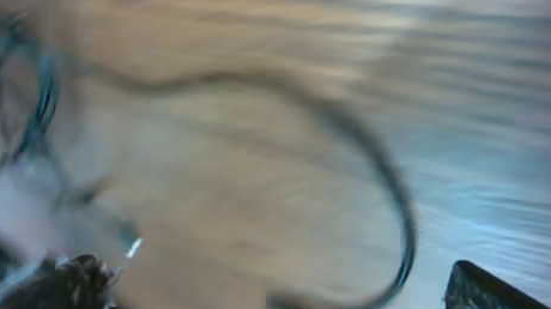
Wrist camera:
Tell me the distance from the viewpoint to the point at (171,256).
Approximately 34.2cm.
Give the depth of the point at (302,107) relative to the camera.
The camera is 18.7cm from the point at (302,107).
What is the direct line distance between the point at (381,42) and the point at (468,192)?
roughly 7.0cm
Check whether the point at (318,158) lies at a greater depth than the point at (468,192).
yes
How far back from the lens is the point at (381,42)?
I'd estimate 15.0cm.
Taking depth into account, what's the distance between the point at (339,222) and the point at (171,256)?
The distance is about 19.1cm.
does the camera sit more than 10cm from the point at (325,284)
yes
